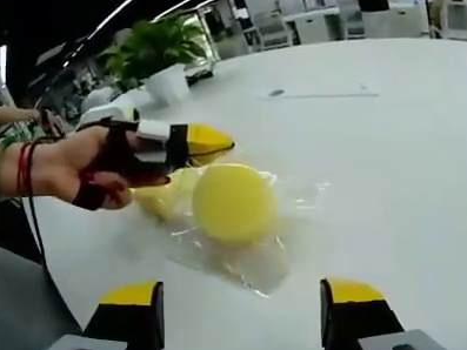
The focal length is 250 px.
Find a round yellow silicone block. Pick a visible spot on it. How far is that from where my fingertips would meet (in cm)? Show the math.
Where the fingertips would meet: pixel (262, 275), depth ≈ 12.8 cm
Round yellow silicone block: pixel (233, 200), depth ≈ 22.9 cm
Ahead = object depth - fingertip depth = 22.9 - 12.8 = 10.1 cm
Right of the fingertips ≈ -1.9 cm
Down from the fingertips ≈ -3.2 cm
Straight-line distance = sqrt(ahead^2 + right^2 + down^2) = sqrt(10.1^2 + (-1.9)^2 + (-3.2)^2) = 10.8 cm
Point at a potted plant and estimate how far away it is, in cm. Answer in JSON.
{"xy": [159, 47], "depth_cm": 71.7}
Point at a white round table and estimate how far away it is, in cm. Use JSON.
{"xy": [452, 179], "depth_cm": 21.2}
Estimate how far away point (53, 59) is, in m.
4.27
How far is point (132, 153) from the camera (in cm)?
24.2
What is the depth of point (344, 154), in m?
0.32
